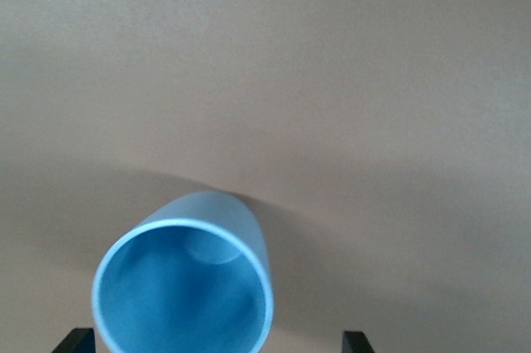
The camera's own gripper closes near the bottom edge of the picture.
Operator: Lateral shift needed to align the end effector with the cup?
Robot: 1.1 inches left.
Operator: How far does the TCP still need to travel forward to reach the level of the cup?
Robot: Roughly 3.4 inches.
